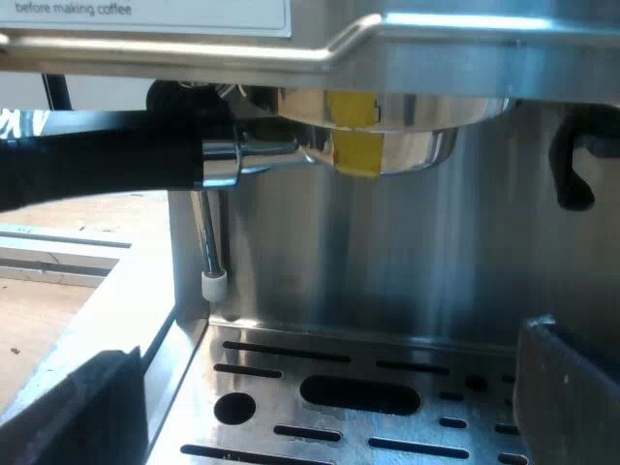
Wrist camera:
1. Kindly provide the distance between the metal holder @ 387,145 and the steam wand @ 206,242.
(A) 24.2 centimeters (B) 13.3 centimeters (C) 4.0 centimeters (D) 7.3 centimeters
B
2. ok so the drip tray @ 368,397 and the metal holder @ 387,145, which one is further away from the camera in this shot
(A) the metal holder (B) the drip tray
B
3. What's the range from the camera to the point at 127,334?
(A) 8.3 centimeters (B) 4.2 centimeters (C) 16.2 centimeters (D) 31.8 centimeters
D
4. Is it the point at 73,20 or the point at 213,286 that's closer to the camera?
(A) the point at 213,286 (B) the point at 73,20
B
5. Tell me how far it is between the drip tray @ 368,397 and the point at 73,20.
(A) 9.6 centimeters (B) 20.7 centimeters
B
